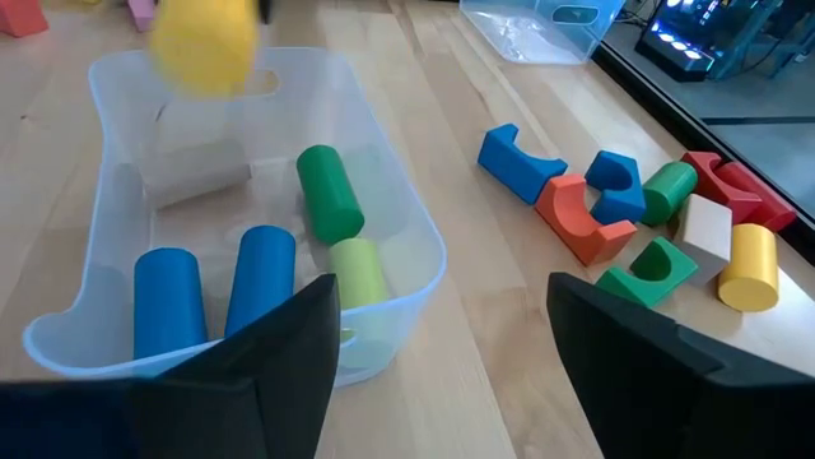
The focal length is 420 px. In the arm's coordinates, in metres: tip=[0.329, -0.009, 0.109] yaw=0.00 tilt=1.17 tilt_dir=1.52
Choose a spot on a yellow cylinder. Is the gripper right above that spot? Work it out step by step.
Yellow cylinder: at (748, 278)
Where the gripper would land: (402, 451)
Error right in the image ≈ 0.216 m
Error up in the image ≈ 0.102 m
Image right, in the arm's axes = (cos(yaw), sin(yaw)) = (cos(0.00), sin(0.00)) = (1.000, 0.000)
Image up, in the arm's axes = (-sin(yaw), cos(yaw)) = (0.000, 1.000)
Move = error right × image right + error up × image up = 0.216 × (1.000, 0.000) + 0.102 × (0.000, 1.000) = (0.216, 0.102) m
Target = tip + move = (0.329, -0.009) + (0.216, 0.102) = (0.545, 0.093) m
Distance to move = √(0.216² + 0.102²) = 0.239 m
Lined up (within 0.02 m)? 0.239 ≥ 0.02, so no
